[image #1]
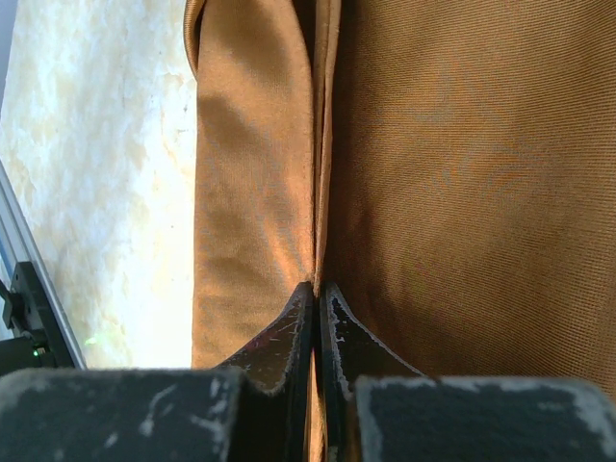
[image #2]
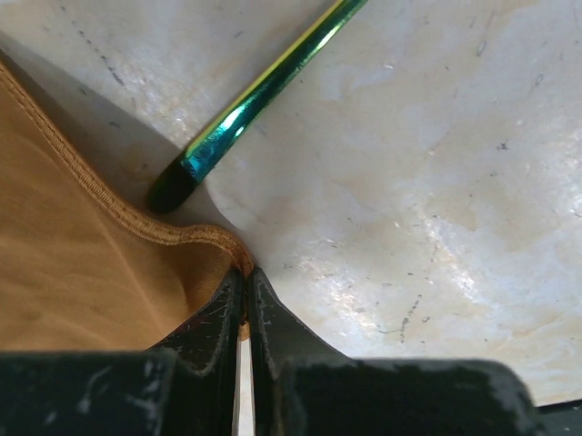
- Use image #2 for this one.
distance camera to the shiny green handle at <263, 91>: 4.0 inches
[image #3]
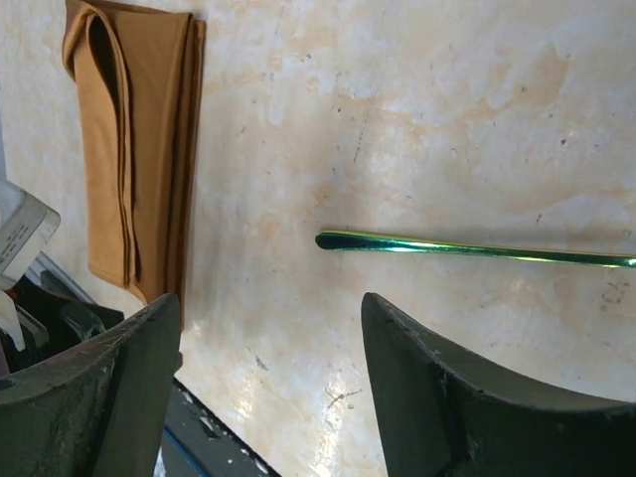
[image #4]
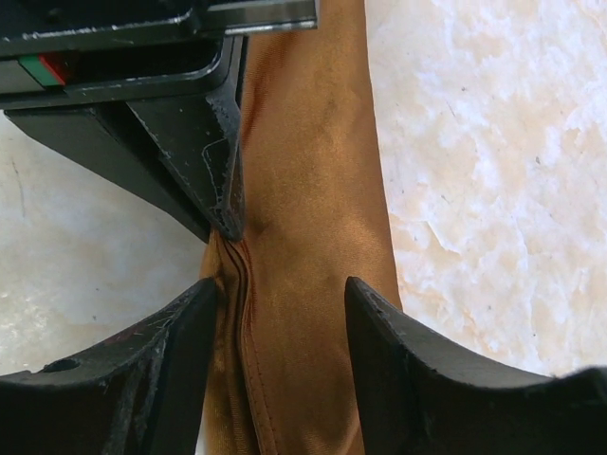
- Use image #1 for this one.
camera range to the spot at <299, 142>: 5.8 inches
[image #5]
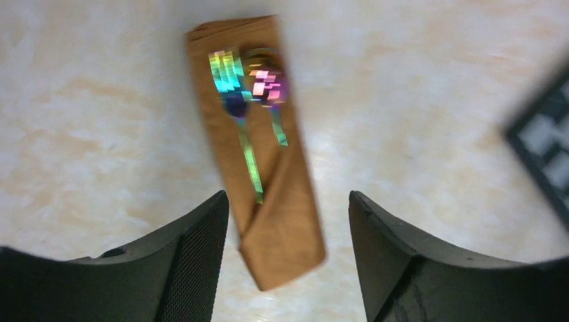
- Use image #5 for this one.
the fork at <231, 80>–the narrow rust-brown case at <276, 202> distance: 4.7 inches
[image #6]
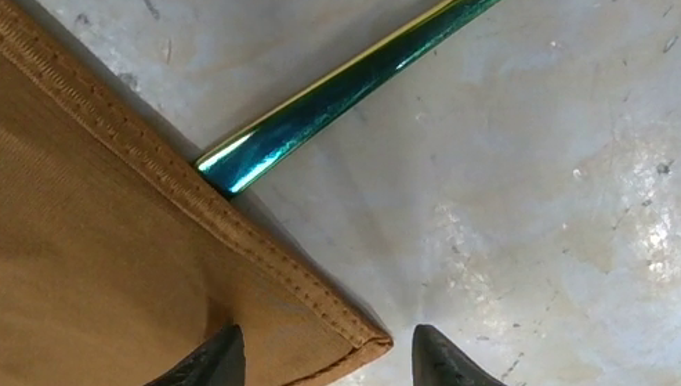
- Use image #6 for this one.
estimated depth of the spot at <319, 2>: 4.0 inches
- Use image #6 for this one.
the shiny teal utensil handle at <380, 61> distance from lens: 4.2 inches
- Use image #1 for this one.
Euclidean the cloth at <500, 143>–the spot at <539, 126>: 0.4 inches
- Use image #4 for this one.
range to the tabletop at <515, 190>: 9.1 inches
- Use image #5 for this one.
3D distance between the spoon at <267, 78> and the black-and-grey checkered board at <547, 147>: 13.9 inches
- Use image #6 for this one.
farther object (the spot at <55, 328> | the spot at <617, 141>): the spot at <55, 328>
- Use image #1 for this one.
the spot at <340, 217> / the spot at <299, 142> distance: 1.2 inches
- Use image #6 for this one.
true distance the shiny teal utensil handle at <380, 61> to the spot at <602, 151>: 2.0 inches
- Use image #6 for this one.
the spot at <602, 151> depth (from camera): 4.8 inches
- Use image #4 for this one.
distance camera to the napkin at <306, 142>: 6.8 inches
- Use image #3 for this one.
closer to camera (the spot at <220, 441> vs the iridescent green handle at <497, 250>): the iridescent green handle at <497, 250>
